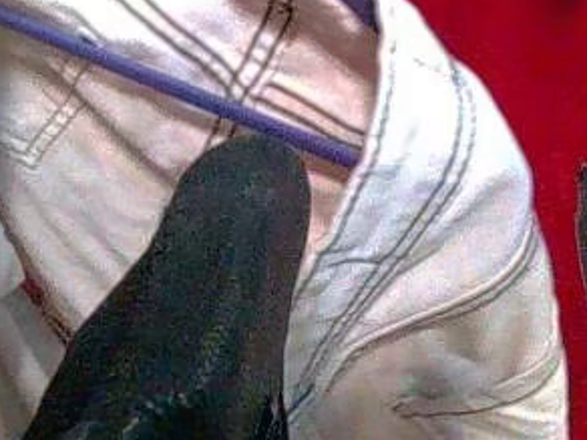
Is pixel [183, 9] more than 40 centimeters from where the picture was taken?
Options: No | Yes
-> No
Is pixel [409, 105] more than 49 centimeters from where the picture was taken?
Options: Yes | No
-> No
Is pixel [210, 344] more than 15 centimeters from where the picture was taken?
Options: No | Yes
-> No
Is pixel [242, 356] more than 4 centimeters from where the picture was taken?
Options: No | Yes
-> Yes
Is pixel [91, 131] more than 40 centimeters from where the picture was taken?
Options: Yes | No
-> No
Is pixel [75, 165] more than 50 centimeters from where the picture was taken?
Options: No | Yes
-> No
